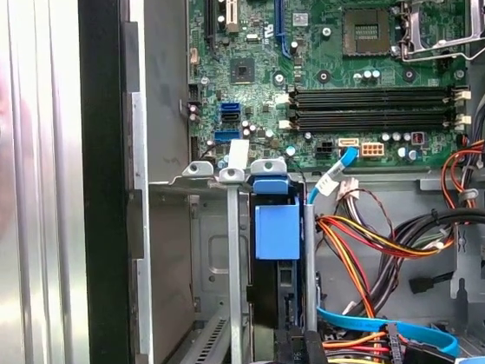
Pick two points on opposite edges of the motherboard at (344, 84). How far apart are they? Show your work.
Physical size ≈ 24.3 cm
Opposite edges: (188, 84), (464, 84)
Size in the image = 464 − 188 = 276 px
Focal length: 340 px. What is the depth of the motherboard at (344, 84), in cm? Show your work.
Depth = focal length × physical size / size in the image = 340 × 24.3 / 276 = 29.9 cm
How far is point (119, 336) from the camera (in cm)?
15.4
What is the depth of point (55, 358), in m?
0.335
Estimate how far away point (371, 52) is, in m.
0.301
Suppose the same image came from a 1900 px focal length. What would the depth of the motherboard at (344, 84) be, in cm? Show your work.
Depth = focal length × physical size / size in the image = 1900 × 24.3 / 276 = 167.3 cm
